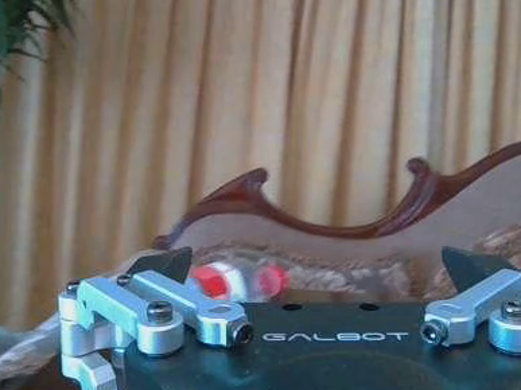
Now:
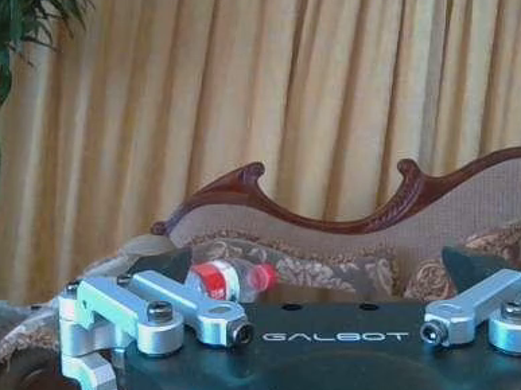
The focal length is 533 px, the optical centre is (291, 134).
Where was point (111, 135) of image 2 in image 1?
[107, 149]
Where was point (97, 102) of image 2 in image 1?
[92, 116]
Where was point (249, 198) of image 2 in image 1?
[254, 206]
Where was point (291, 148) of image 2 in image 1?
[295, 154]
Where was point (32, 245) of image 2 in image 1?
[31, 267]
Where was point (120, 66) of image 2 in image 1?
[114, 77]
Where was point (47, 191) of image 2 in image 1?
[44, 210]
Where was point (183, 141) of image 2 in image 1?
[183, 152]
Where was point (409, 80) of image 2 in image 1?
[414, 77]
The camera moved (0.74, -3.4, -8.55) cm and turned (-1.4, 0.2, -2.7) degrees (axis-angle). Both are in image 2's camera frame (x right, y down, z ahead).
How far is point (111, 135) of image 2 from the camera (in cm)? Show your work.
Same point in image 1: (107, 149)
Lens distortion: small
Corrected for the turn = (107, 149) rotated by (1.4, -0.2, 2.7) degrees = (105, 127)
Disparity in y = 127 - 135 = -8 px, too small to triangulate
Estimated depth ≈ 244.2 cm
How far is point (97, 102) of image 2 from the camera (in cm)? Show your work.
Same point in image 1: (92, 116)
Lens distortion: small
Corrected for the turn = (92, 116) rotated by (1.4, -0.2, 2.7) degrees = (91, 93)
Disparity in y = 93 - 102 = -9 px, too small to triangulate
Estimated depth ≈ 242.6 cm
